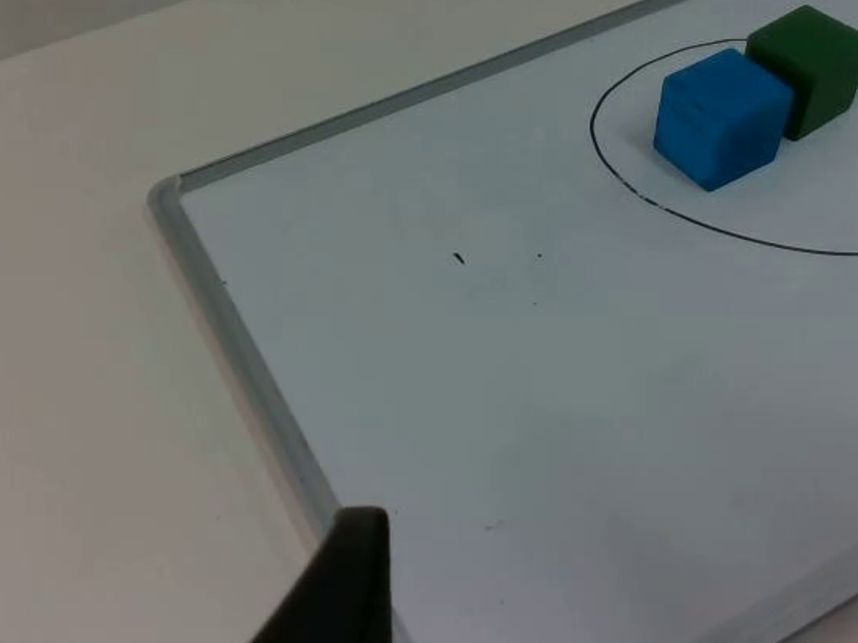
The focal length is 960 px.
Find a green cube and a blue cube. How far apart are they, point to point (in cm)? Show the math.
Green cube: pixel (807, 47), depth ≈ 54.3 cm
Blue cube: pixel (723, 108), depth ≈ 51.3 cm
Offset in the image plane ≈ 6.9 cm
Depth offset = 54.3 - 51.3 = 3.0 cm
Straight-line distance = √(offset in the image plane² + depth offset²) = √(6.9² + 3.0²) = 7.5 cm
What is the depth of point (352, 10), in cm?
70.3
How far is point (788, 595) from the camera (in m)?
0.393
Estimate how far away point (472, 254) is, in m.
0.529
